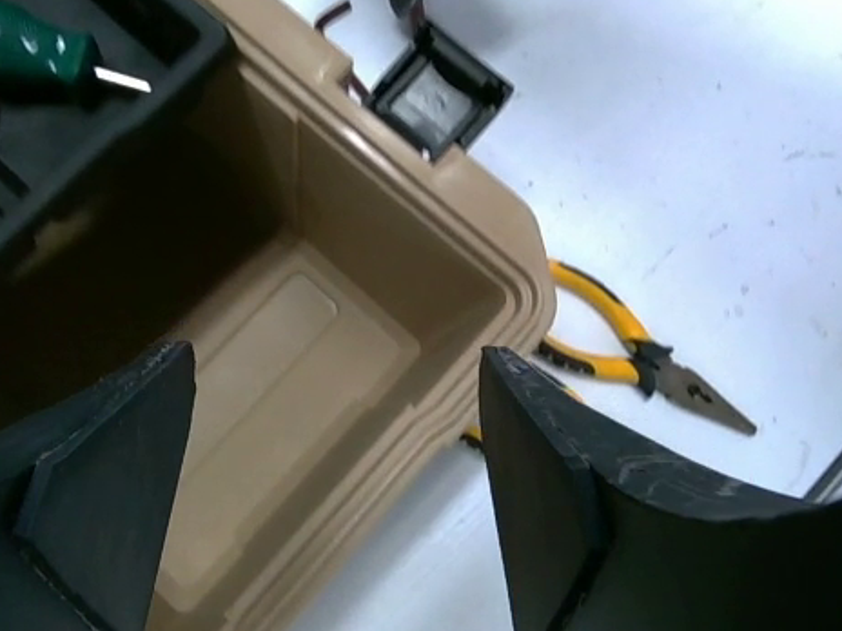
Which sideways error, left or right from the camera's view, does the yellow-and-black pliers at (648, 368) have when the gripper is the reference?
Answer: right
Suppose two copies of the yellow-and-black pliers at (648, 368) slid sideways at the same speed in opposite directions. Which way, left or right, is the one that exits the photo last going?
Answer: left
